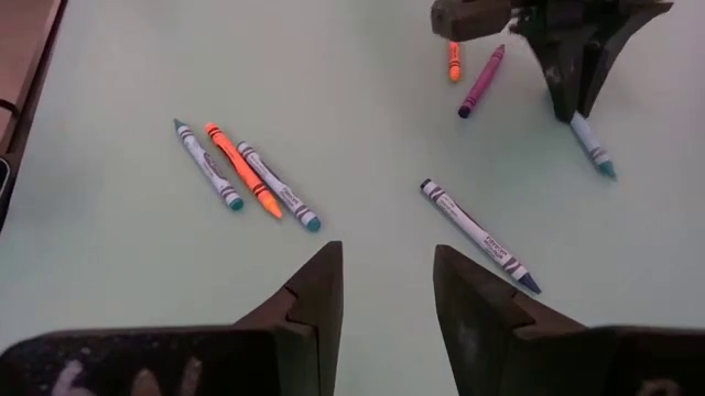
If your gaze crosses the photo side to side and lands on the orange crayon @ (256, 186) earlier than the purple crayon @ (486, 77), which edge is it heading toward, left or right?
=> right
Would pushing the purple crayon @ (486, 77) to the right, as seen from the camera, move it toward the orange crayon @ (256, 186)?
=> no
